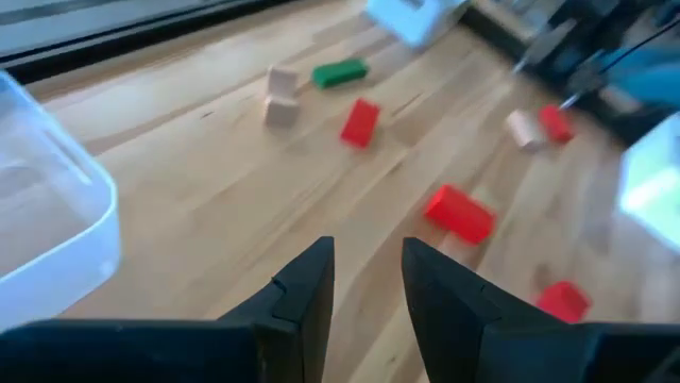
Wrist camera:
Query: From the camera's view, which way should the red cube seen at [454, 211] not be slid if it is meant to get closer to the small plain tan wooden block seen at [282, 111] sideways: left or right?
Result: right
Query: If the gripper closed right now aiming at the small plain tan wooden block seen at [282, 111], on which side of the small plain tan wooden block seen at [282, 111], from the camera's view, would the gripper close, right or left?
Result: right
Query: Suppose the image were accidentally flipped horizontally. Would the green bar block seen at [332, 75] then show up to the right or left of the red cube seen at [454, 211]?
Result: right
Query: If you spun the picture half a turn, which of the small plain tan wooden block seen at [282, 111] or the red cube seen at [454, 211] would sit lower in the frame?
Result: the small plain tan wooden block
